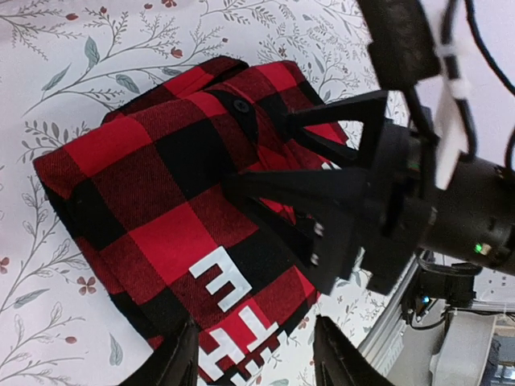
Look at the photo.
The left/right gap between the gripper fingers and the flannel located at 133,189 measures 2.6 inches left.
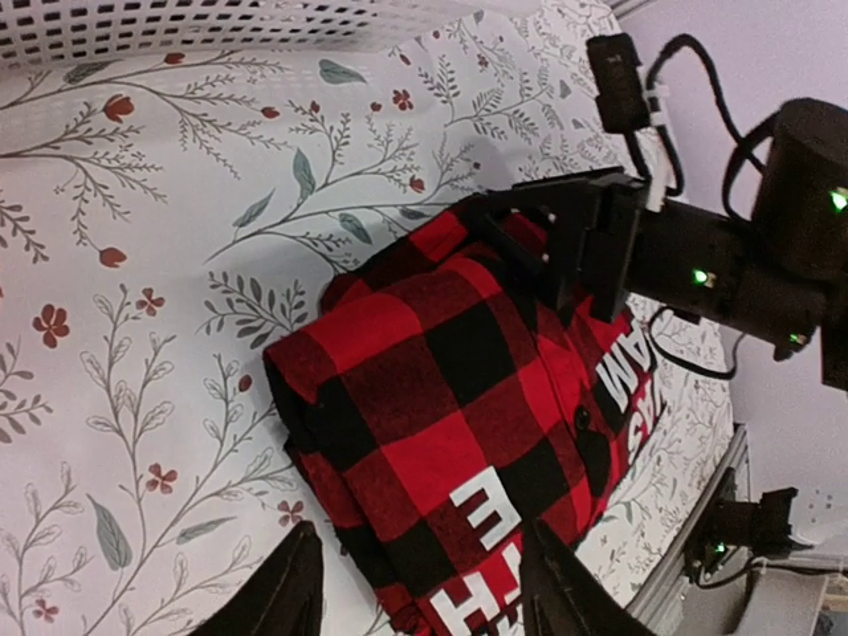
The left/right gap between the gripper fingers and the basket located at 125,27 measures 4.8 inches left.
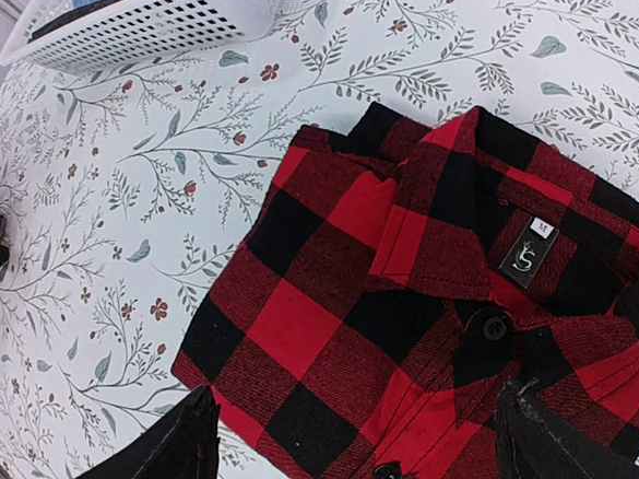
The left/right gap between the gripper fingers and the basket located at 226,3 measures 3.5 inches left.
